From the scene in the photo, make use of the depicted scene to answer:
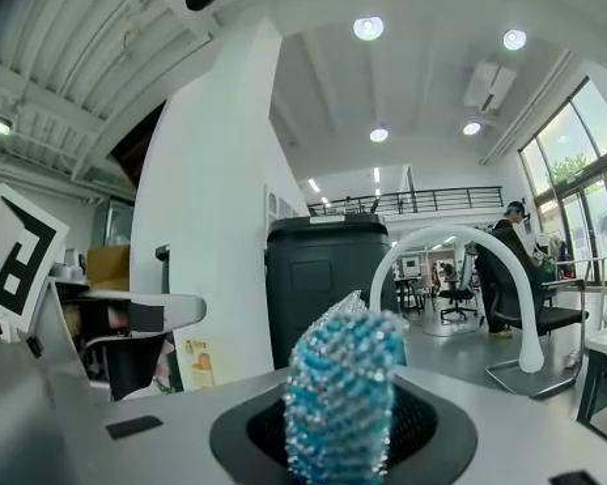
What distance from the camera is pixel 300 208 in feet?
11.795

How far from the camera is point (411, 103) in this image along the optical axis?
3863 millimetres

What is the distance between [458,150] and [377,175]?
2586 millimetres

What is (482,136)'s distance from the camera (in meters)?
3.996

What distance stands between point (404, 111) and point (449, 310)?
4.753 metres

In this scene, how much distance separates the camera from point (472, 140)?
4.244 m

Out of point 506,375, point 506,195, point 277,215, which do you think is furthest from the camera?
point 506,195

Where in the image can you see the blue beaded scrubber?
(339,392)

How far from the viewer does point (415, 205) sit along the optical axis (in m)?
5.093

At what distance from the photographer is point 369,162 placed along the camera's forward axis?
544.3cm

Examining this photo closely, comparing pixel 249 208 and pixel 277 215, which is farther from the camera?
pixel 277 215

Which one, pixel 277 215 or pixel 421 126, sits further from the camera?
pixel 421 126

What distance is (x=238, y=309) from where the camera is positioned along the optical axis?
1.890 feet

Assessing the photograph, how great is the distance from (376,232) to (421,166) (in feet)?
18.653

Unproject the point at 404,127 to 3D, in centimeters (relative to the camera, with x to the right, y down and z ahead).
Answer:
(261.2, -327.7, 465.3)

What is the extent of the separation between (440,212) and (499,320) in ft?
16.146

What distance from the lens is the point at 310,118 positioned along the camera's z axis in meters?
5.035

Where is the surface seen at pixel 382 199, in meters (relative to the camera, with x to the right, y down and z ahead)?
(2.371, -1.378, 5.711)
